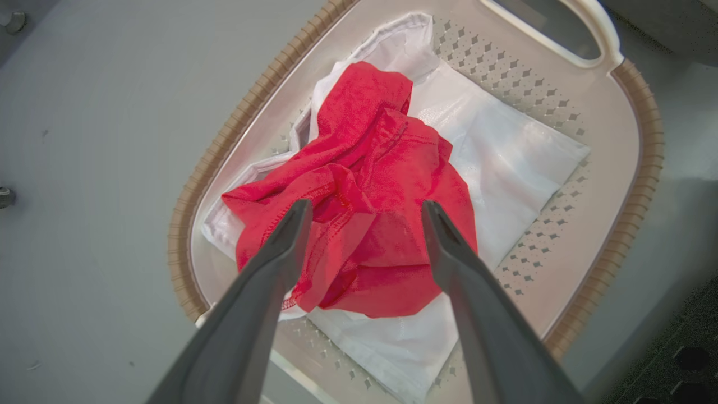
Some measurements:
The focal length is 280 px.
**Question:** closer to camera: the spot at [469, 30] or the basket at pixel [645, 141]?
a: the basket at pixel [645, 141]
b: the spot at [469, 30]
**Answer:** a

**Question:** Distance between the spot at [288, 114] and the spot at [286, 127] please
Measure in metres. No need to be exact.
**Answer:** 0.01 m

**Question:** Can you measure the basket at pixel [645, 141] to the spot at [337, 61]?
a: 0.22 m
b: 0.14 m
c: 0.36 m
d: 0.09 m
**Answer:** a

**Question:** Measure how far the spot at [294, 102] and the spot at [191, 50] are from each other.
a: 0.54 m
b: 1.18 m
c: 0.25 m
d: 2.59 m
**Answer:** c

**Question:** Is the spot at [191, 50] more distant from the camera than 0.1 m?
a: Yes
b: No
**Answer:** a

